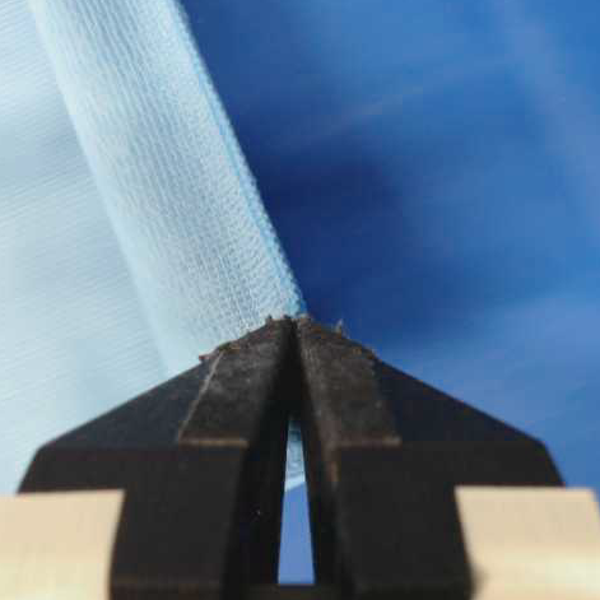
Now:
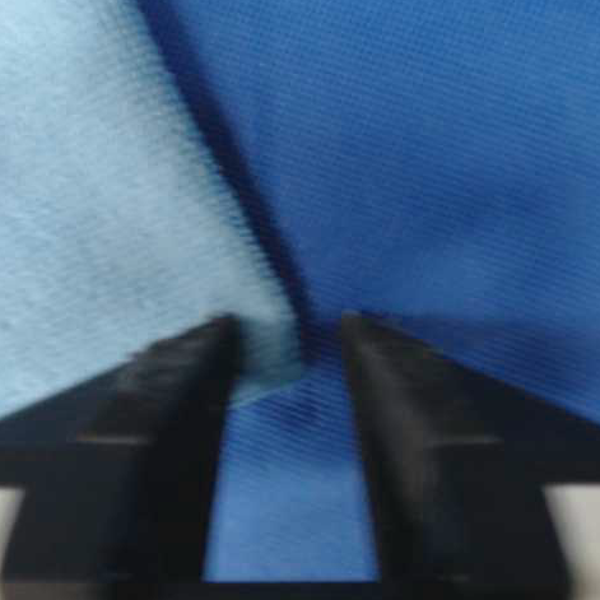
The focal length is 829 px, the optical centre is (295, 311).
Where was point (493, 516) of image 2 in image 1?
on the gripper
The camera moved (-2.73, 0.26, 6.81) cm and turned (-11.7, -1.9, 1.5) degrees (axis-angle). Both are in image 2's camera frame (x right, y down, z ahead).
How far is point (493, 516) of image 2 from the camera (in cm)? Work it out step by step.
In image 1: it moves with the camera, so can't triangulate
Depth by eye ≈ 7.7 cm
